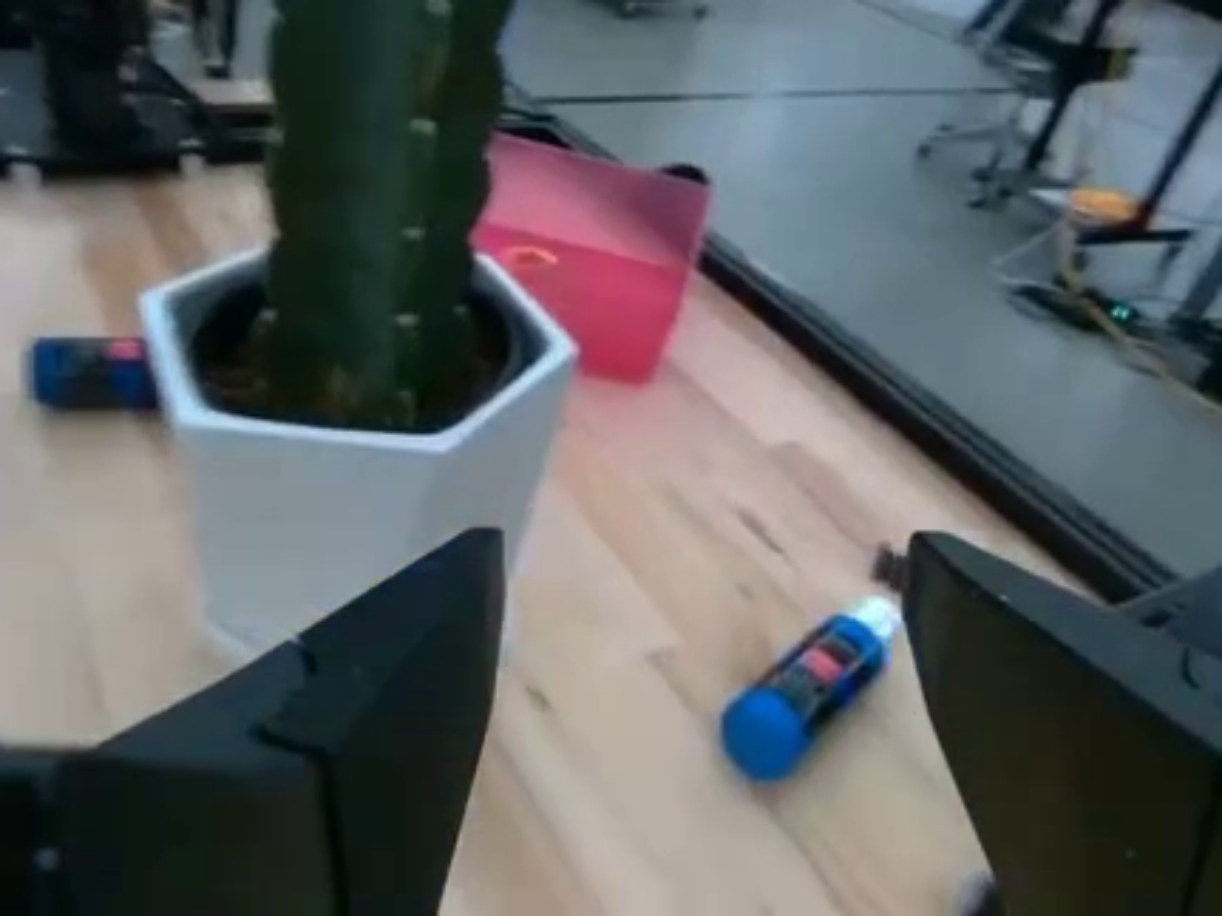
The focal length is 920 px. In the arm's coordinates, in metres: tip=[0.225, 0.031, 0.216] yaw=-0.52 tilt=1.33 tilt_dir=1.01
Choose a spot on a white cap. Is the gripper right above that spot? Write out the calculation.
White cap: pixel (877, 613)
Going straight down, the gripper lands: below the image
Gap right in the image ~ 0.138 m
Gap up in the image ~ 0.204 m
Image right, in the arm's axes = (cos(yaw), sin(yaw)) = (cos(-0.52), sin(-0.52)) = (0.868, -0.497)
Image up, in the arm's axes = (-sin(yaw), cos(yaw)) = (0.497, 0.868)
Move = gap right * image right + gap up * image up = 0.138 * (0.868, -0.497) + 0.204 * (0.497, 0.868) = (0.221, 0.108) m
Goal = tip + move = (0.225, 0.031) + (0.221, 0.108) = (0.446, 0.139) m
Distance to move = sqrt(0.221**2 + 0.108**2) = 0.246 m
Lined up (within 0.02 m)? 0.246 >= 0.02, so no
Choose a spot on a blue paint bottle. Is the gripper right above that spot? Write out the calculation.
Blue paint bottle: pixel (775, 718)
Going straight down, the gripper lands: below the image
Gap right in the image ~ 0.082 m
Gap up in the image ~ 0.139 m
Image right, in the arm's axes = (cos(yaw), sin(yaw)) = (cos(-0.52), sin(-0.52)) = (0.868, -0.497)
Image up, in the arm's axes = (-sin(yaw), cos(yaw)) = (0.497, 0.868)
Move = gap right * image right + gap up * image up = 0.082 * (0.868, -0.497) + 0.139 * (0.497, 0.868) = (0.140, 0.080) m
Goal = tip + move = (0.225, 0.031) + (0.140, 0.080) = (0.365, 0.111) m
Distance to move = sqrt(0.140**2 + 0.080**2) = 0.161 m
Lined up (within 0.02 m)? 0.161 >= 0.02, so no
